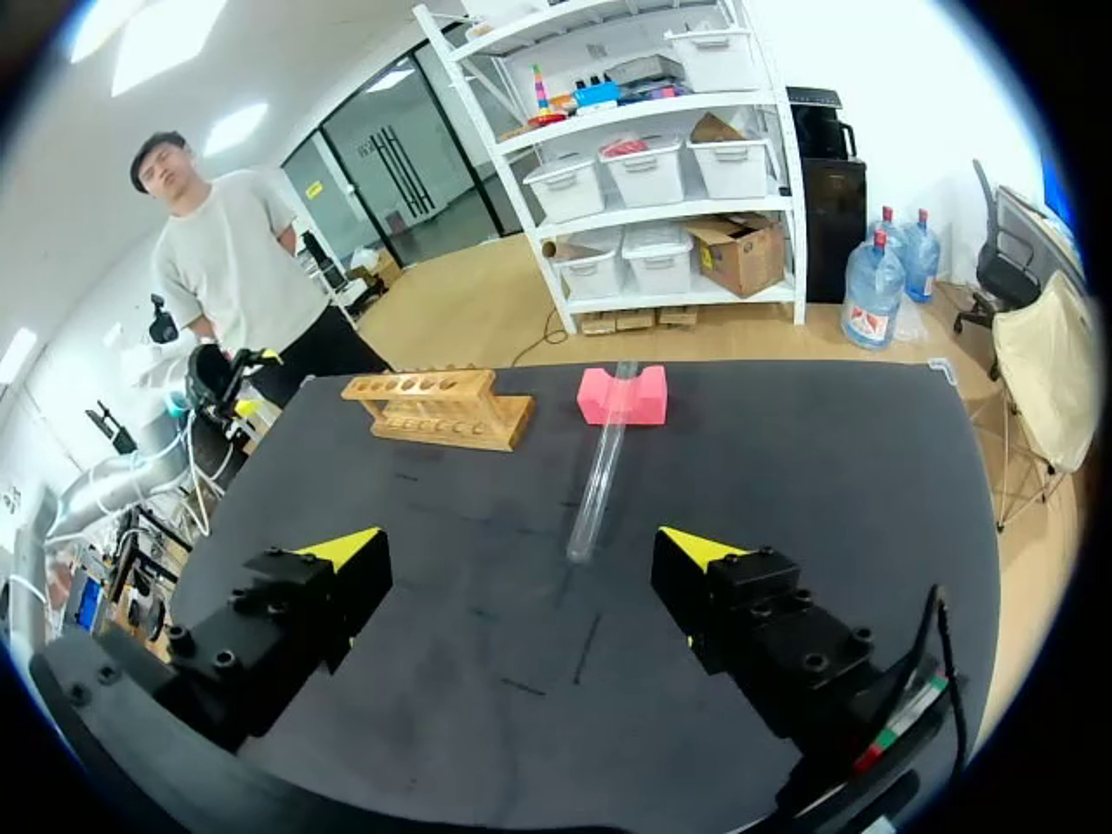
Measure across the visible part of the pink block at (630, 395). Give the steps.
True size ≈ 8.4 cm
Opposite edges: (577, 395), (666, 395)
Size in the image = 666 - 577 = 89 px
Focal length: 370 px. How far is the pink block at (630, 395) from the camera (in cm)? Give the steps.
Depth = focal length · true size / size in the image = 370 · 8.4 / 89 = 34.9 cm
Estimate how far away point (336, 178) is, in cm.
343.2
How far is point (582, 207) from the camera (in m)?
1.325
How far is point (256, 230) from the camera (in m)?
0.740
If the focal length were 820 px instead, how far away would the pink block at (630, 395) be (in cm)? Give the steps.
Depth = focal length · true size / size in the image = 820 · 8.4 / 89 = 77.4 cm
